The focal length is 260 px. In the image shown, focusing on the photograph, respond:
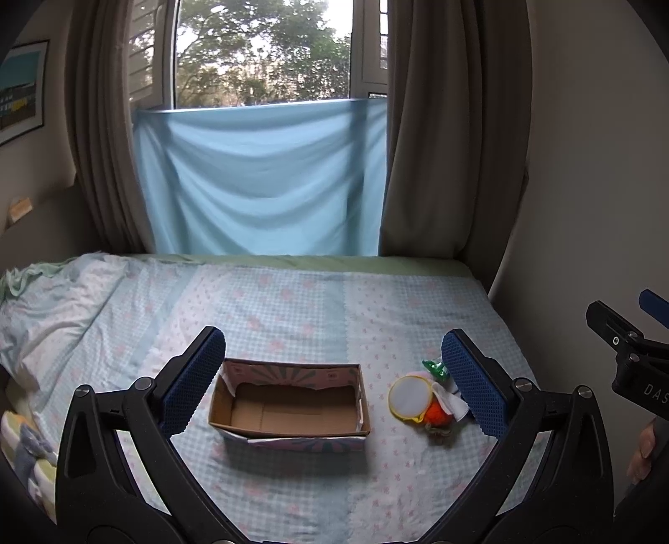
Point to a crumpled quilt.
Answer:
(54,301)

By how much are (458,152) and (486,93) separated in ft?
0.923

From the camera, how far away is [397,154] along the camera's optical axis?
852 mm

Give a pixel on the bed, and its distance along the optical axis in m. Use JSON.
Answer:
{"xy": [334, 305], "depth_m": 0.825}

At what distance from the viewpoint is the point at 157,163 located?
40.34 inches

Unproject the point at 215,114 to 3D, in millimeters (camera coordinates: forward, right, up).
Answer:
(943, -535, 633)

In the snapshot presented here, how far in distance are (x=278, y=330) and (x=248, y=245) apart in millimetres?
681

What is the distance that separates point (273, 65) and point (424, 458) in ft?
4.649

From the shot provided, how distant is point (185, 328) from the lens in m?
0.706

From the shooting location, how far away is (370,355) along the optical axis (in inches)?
26.16

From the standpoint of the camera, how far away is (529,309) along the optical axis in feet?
2.537

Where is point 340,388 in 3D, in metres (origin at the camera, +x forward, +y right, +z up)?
(0.575, 0.013, -0.325)

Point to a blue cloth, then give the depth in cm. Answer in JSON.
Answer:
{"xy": [259, 179], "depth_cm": 110.6}

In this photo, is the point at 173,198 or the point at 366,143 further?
the point at 173,198

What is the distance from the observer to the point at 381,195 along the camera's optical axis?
3.789 ft

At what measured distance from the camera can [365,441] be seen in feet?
1.507

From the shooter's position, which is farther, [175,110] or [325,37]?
[175,110]

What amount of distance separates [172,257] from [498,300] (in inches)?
59.27

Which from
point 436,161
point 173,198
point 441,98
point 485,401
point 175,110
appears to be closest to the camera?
point 485,401

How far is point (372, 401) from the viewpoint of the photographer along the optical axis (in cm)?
55.0
